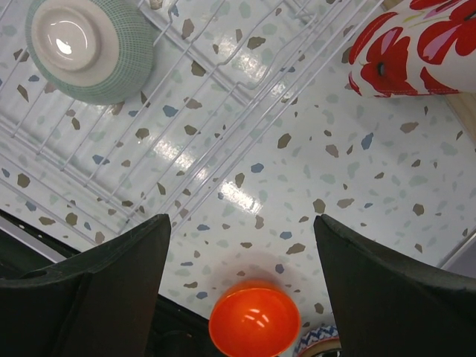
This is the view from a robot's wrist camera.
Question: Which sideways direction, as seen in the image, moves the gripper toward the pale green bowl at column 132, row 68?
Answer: Left.

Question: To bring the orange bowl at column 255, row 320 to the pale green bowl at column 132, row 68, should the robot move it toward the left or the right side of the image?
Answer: Left.

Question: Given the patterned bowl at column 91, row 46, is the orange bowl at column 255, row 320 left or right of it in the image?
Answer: Right.

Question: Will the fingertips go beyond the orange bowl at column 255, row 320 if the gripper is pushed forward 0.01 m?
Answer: No.

